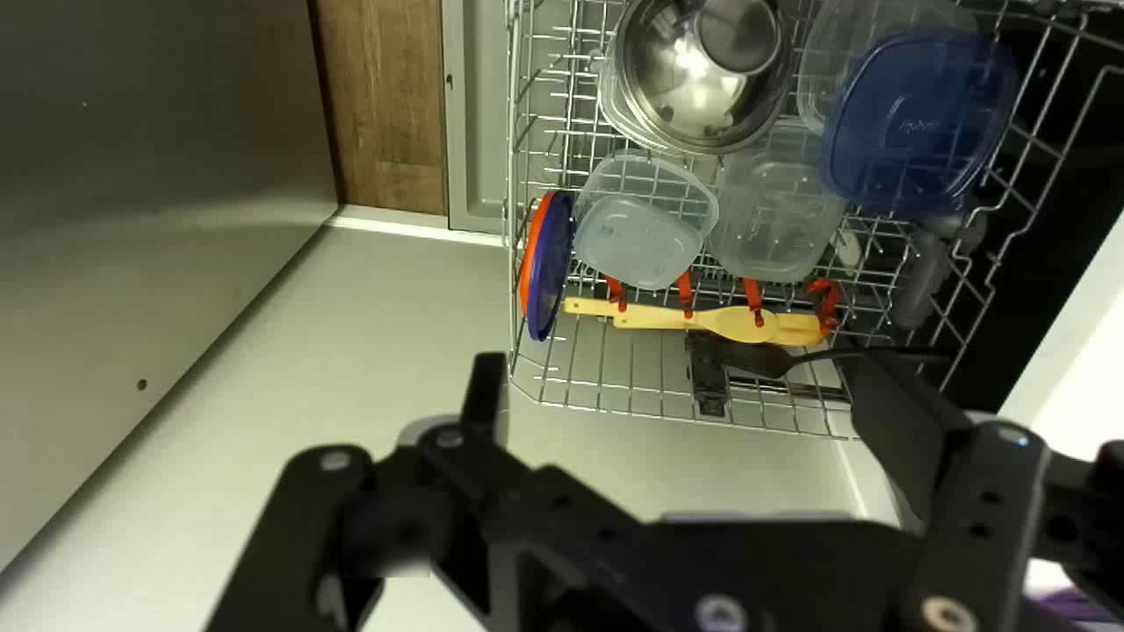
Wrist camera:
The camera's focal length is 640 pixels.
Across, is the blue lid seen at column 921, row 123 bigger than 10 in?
No

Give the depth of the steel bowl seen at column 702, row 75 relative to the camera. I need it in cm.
65 cm

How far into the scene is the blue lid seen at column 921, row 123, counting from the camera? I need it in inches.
25 in

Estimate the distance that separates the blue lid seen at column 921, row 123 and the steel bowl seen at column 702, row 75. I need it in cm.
22 cm

